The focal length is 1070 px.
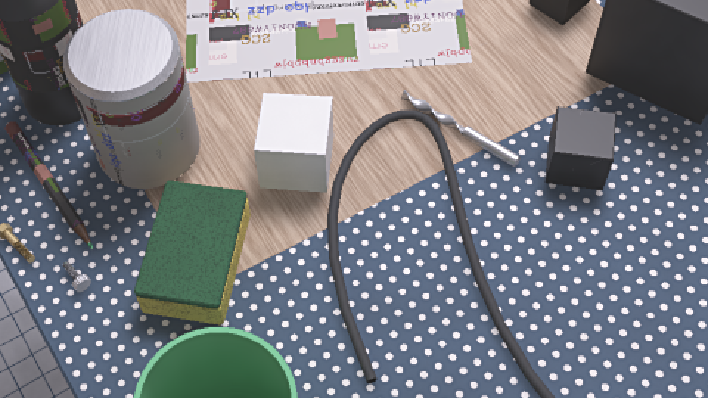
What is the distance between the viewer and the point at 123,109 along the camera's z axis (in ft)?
2.128

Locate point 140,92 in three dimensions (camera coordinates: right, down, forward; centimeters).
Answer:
(-13.0, -6.5, 64.2)

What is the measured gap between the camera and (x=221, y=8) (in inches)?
32.20

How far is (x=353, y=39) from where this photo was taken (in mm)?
800

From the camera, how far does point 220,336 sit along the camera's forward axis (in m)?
0.571

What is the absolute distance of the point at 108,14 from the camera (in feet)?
2.205

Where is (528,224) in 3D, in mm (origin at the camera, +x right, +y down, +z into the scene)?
(114, 17, 717)

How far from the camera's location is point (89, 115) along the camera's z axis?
0.666 m

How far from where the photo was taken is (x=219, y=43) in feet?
2.623

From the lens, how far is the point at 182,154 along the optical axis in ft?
2.350

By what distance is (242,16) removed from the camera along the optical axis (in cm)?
81.3
